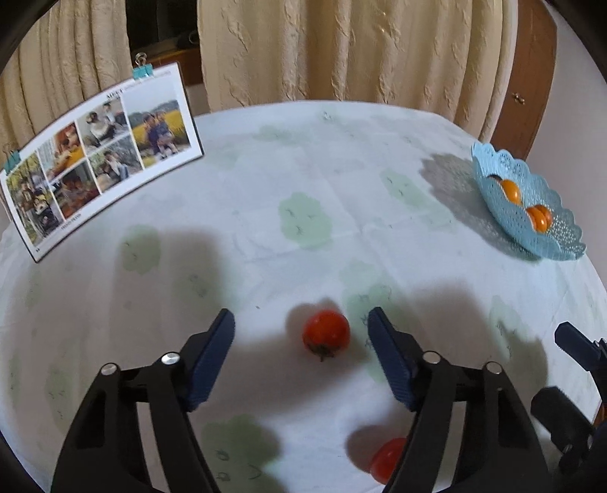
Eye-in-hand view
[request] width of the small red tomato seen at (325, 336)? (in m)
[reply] I'd put it at 0.026 m.
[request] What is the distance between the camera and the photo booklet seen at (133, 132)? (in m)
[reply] I'd estimate 0.202 m.
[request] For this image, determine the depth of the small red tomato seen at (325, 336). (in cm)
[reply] Somewhere near 11.7 cm.
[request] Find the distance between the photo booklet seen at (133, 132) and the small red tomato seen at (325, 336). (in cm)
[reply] It comes to 29.9 cm.
